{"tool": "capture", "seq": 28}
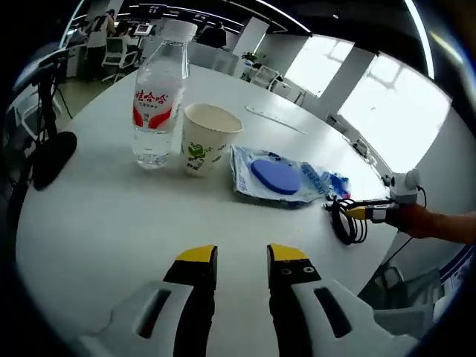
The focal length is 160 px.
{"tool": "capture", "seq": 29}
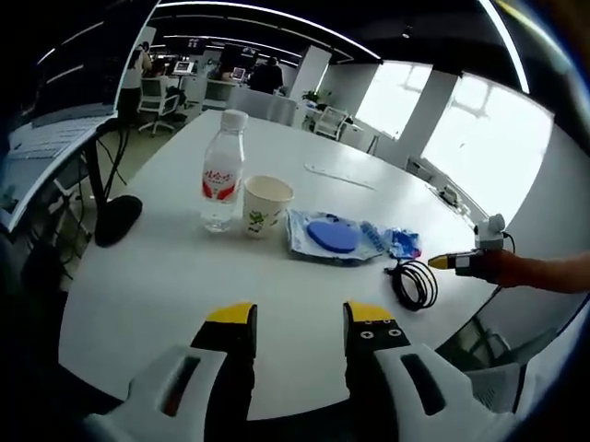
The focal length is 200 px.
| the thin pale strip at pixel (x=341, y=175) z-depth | 68 cm |
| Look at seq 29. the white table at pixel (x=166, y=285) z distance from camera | 18 cm |
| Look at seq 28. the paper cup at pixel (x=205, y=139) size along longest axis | 10 cm |
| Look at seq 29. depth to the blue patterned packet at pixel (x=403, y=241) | 45 cm |
